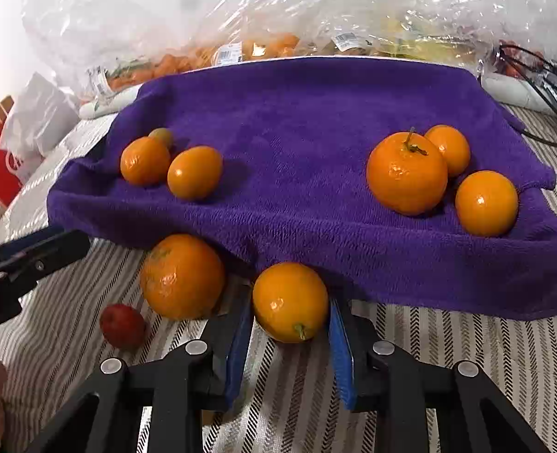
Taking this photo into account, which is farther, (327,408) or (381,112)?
(381,112)

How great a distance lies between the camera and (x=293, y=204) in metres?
0.17

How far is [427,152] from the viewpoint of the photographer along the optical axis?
12.1cm

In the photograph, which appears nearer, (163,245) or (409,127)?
(163,245)

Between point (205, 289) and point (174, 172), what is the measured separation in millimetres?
84

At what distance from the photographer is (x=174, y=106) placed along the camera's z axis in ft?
0.93

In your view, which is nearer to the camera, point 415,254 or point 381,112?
point 415,254

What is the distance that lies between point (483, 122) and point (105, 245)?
11.35 inches

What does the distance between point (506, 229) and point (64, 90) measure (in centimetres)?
71.5

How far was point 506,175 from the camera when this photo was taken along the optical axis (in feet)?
0.38

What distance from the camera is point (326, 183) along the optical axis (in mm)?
171

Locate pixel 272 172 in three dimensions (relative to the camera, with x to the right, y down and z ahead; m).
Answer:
(-0.004, -0.036, 0.187)

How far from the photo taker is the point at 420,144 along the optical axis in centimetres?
12.4

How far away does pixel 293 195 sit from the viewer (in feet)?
0.56

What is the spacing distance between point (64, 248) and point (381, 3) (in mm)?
385

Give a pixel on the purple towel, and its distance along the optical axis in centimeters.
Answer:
(308, 123), 21.9 centimeters

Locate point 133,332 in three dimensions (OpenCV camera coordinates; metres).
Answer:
(-0.072, 0.053, 0.121)

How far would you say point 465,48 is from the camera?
19.3 cm

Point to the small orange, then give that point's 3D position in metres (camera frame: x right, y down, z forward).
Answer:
(290,302), at (0.004, 0.028, 0.102)
